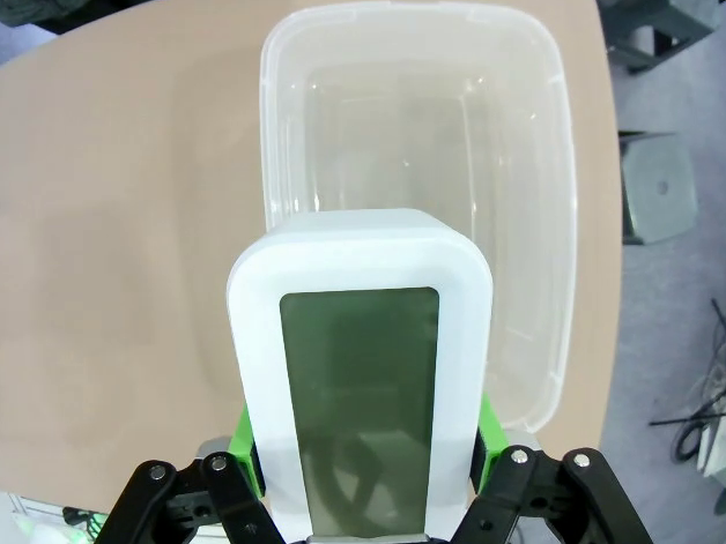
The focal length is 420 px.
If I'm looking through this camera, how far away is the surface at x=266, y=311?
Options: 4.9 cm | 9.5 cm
9.5 cm
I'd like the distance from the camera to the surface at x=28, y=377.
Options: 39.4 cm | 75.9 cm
39.4 cm
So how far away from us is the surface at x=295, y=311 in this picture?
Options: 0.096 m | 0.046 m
0.096 m
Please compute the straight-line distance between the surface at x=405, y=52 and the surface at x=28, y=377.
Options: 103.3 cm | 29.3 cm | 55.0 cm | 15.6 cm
55.0 cm
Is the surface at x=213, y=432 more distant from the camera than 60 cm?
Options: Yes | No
No
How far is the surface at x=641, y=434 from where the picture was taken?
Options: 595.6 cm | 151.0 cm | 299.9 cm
151.0 cm
